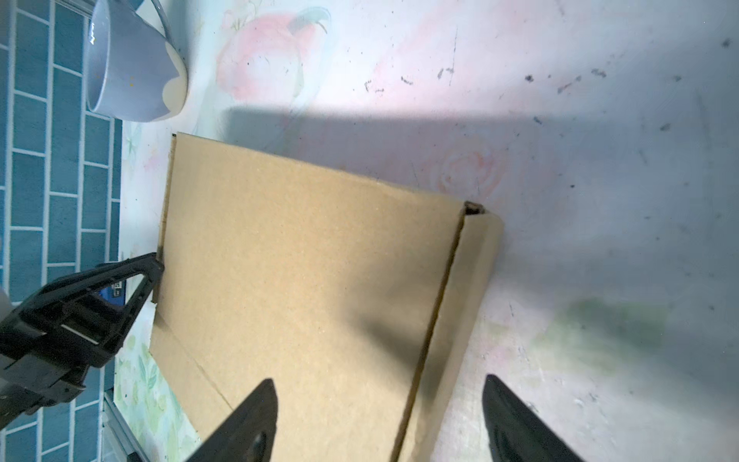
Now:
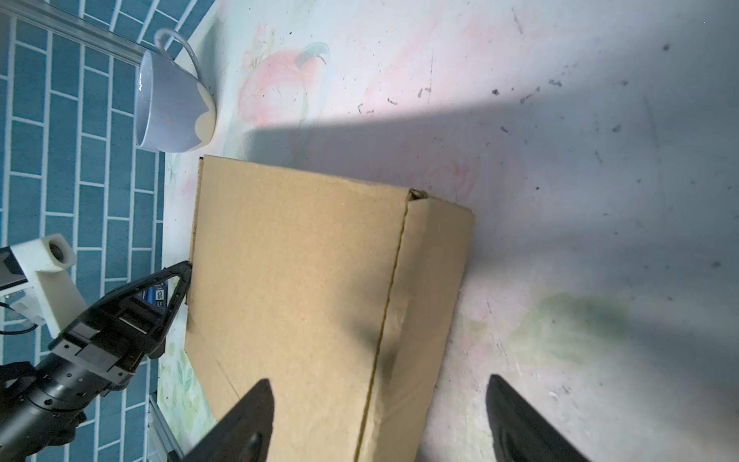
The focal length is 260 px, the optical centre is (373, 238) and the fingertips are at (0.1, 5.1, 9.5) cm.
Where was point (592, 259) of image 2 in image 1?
[630, 264]
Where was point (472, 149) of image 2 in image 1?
[499, 140]
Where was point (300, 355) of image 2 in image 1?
[315, 367]
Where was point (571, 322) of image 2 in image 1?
[602, 328]
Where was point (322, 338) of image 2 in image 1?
[345, 350]
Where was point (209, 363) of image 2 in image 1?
[187, 368]
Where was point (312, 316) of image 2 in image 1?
[333, 327]
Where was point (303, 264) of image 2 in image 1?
[321, 269]
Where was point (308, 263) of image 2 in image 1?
[327, 269]
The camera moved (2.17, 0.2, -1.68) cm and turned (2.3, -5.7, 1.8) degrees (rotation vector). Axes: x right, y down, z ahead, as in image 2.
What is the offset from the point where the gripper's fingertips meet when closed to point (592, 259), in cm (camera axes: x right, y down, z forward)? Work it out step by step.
Same point in image 1: (630, 264)
Lens distortion: small
With the camera's turn undone = (630, 264) rotated by (-2.3, 5.7, -1.8) degrees = (689, 269)
Parallax in x = 689 - 592 = 97 px
Pixels from centre = 689 - 373 = 316 px
Depth = (focal length * move right - pixels from centre * move ahead) / parallax = (260 * 2.17 - 316 * (-1.68)) / 97 = (564.2 - (-530.88)) / 97 = 1095.08 / 97 = 11.3 cm
Right of the camera = (x - centre x) * depth / focal length = (592 - 373) * 11.3 / 260 = 9.5 cm
Down from the camera = (y - centre y) * depth / focal length = (259 - 238) * 11.3 / 260 = 0.9 cm
From the fingertips = (right, down, depth) - fingertips = (9.5, 0.9, 11.3) - (0.1, 5.1, 9.5) = (9.4, -4.2, 1.8) cm
If I closed now, would that point be between the fingertips? no
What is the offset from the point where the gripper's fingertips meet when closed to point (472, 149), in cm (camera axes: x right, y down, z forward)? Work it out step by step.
Same point in image 1: (499, 140)
Lens distortion: small
With the camera's turn undone = (499, 140) rotated by (-2.3, 5.7, -1.8) degrees = (527, 142)
Parallax in x = 527 - 472 = 55 px
Pixels from centre = 527 - 373 = 154 px
Depth = (focal length * move right - pixels from centre * move ahead) / parallax = (260 * 2.17 - 154 * (-1.68)) / 55 = (564.2 - (-258.72)) / 55 = 822.92 / 55 = 15.0 cm
Right of the camera ≈ 5.7 cm
Down from the camera ≈ -4.8 cm
From the fingertips = (right, down, depth) - fingertips = (5.7, -4.8, 15.0) - (0.1, 5.1, 9.5) = (5.6, -9.9, 5.5) cm
If I closed now, would that point be between the fingertips? no
